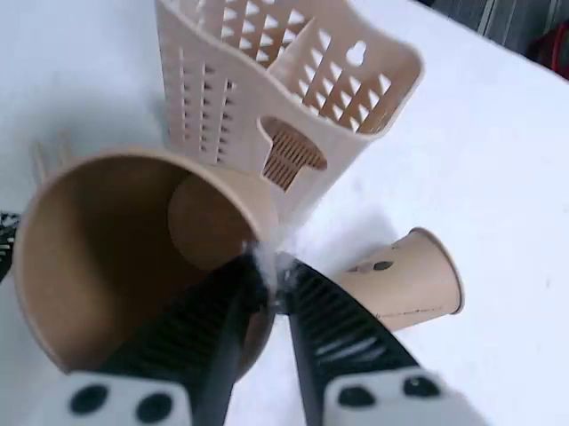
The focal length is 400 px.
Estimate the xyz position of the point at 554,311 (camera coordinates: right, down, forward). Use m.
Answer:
(0.251, 0.094, 0.385)

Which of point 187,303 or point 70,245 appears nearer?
point 187,303

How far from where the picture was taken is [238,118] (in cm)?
23.8

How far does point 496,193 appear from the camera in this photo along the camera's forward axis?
41.2 cm

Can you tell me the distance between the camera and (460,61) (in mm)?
450

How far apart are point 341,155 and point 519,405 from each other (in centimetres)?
30.0

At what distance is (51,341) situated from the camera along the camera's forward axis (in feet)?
0.43

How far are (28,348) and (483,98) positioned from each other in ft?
1.59

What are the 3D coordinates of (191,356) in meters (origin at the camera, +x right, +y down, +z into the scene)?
(-0.022, 0.032, 0.089)

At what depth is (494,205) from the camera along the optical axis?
408mm

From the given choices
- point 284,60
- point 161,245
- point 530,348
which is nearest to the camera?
point 161,245

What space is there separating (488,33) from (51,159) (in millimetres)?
1527

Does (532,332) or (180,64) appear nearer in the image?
(180,64)

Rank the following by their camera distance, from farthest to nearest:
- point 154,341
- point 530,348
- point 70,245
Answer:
point 530,348 > point 70,245 > point 154,341

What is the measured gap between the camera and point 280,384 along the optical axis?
32.4cm

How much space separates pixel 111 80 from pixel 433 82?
12.79 inches

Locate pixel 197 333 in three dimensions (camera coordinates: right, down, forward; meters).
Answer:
(-0.023, 0.029, 0.096)

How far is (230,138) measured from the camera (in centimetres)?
26.4

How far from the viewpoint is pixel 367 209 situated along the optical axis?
1.250 feet

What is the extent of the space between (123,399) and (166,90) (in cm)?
22.4

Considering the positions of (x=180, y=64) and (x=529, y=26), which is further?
(x=529, y=26)

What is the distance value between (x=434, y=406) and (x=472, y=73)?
0.46 m

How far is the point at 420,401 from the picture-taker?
0.07m
